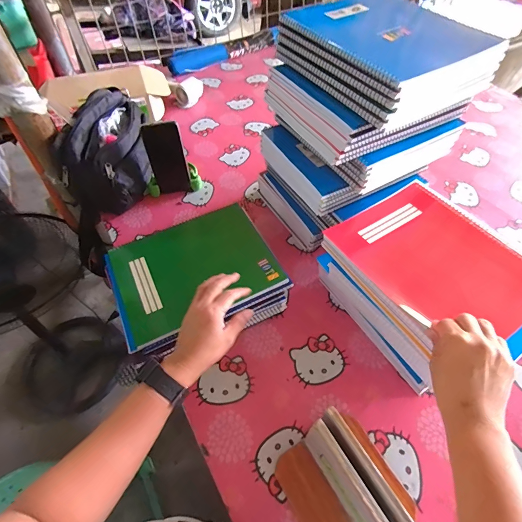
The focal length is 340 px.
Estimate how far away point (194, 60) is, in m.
1.136
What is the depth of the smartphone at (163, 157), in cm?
72.6
